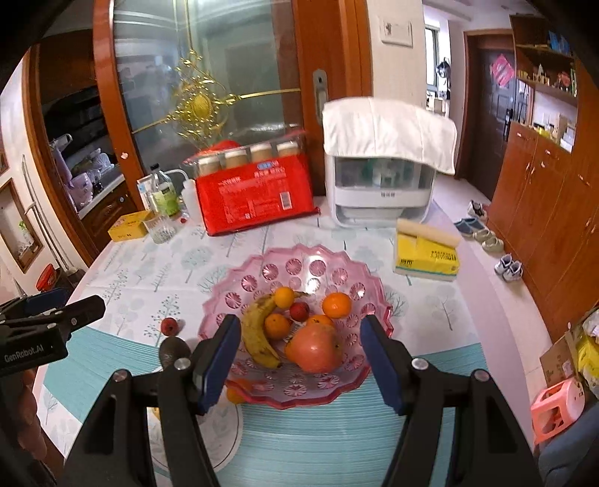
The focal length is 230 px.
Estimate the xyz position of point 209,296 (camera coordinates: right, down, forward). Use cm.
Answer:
(-18.4, 7.7, 43.0)

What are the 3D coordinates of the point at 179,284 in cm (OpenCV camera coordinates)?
(-27.0, 6.0, 46.0)

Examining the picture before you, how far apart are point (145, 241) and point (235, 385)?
0.59 meters

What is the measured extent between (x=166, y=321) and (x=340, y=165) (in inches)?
17.88

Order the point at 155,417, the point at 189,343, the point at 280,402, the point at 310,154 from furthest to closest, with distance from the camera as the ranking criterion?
1. the point at 310,154
2. the point at 189,343
3. the point at 155,417
4. the point at 280,402

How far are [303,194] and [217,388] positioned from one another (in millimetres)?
534

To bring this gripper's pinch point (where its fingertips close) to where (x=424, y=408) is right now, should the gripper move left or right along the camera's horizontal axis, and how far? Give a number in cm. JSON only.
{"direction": "right", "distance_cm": 3.8}

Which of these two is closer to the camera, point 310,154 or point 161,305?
point 161,305

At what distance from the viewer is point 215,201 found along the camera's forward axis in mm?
519

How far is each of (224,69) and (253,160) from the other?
0.32 meters

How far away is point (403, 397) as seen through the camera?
62 mm

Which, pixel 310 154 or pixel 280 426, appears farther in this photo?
pixel 310 154

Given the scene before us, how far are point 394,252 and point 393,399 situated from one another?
44.9 cm

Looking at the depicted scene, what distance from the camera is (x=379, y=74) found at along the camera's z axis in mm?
427

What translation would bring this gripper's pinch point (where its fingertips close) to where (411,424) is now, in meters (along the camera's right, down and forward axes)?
(0.031, 0.012, -0.082)

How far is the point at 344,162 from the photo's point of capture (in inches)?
17.02

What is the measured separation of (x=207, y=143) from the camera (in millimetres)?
611

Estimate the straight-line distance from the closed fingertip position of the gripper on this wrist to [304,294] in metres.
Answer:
0.26

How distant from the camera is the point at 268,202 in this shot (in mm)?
547

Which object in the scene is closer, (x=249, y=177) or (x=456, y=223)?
(x=249, y=177)

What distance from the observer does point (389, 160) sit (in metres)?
0.43

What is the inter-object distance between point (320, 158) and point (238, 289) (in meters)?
0.45

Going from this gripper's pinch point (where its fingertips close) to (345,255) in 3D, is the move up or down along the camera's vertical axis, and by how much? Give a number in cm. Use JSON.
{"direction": "up", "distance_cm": 4.1}

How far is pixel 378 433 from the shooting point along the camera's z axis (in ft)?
0.74

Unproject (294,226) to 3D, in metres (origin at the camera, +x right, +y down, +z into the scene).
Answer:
(-0.014, -0.078, 0.574)

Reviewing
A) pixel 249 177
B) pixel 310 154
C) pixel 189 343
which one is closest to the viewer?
pixel 189 343

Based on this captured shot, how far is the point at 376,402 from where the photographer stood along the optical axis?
0.26 meters
